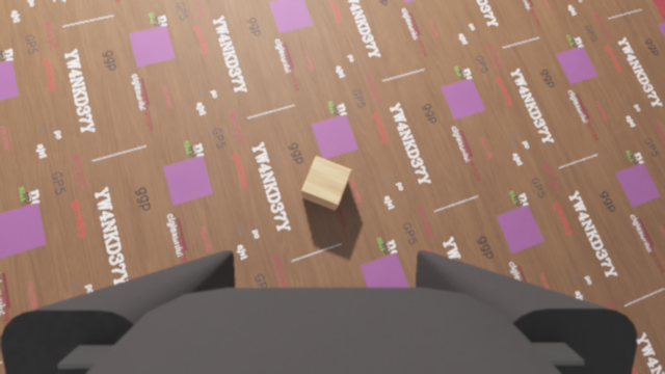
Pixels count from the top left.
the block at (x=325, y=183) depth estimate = 371 mm.
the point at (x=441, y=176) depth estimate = 435 mm.
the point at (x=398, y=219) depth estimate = 418 mm.
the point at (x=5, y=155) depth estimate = 391 mm.
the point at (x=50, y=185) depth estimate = 389 mm.
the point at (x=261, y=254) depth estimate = 394 mm.
